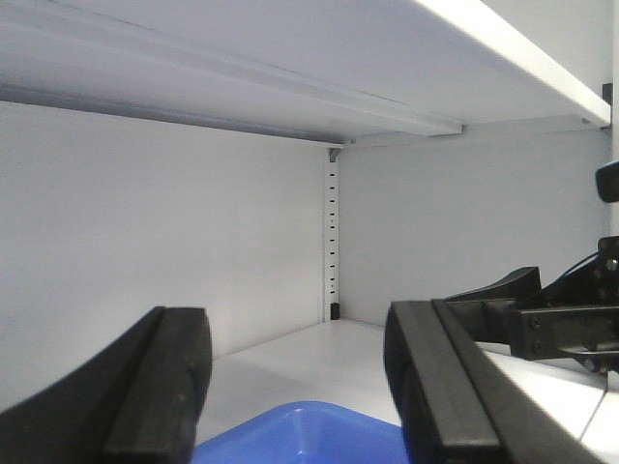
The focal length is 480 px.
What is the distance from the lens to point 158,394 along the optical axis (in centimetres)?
7.8

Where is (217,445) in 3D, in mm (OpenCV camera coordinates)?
(-52, 150, 307)

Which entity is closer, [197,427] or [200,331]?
[200,331]

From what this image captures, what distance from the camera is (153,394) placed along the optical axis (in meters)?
0.078

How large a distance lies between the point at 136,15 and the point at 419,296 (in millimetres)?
536

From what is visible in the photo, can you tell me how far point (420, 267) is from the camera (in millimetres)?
640

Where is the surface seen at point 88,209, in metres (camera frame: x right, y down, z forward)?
(-0.193, -0.002, 0.441)

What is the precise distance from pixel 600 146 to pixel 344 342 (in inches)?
14.39

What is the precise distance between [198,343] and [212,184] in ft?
1.531

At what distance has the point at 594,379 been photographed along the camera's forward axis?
1.641ft

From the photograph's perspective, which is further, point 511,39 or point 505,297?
point 505,297

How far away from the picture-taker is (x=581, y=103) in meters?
0.375

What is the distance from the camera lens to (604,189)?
295 mm

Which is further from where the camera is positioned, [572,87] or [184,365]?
[572,87]

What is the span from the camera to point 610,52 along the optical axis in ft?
1.525

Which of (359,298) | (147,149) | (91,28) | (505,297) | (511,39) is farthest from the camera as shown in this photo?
(359,298)

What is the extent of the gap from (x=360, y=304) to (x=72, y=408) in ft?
2.147

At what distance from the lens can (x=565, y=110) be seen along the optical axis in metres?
0.460

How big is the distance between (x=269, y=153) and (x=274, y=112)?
0.156m

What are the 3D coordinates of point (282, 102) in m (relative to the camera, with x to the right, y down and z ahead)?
(-0.012, -0.092, 0.402)

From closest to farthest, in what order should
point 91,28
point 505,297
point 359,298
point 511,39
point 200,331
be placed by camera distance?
point 200,331, point 91,28, point 511,39, point 505,297, point 359,298

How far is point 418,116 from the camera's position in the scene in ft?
1.607

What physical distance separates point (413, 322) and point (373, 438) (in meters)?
0.262
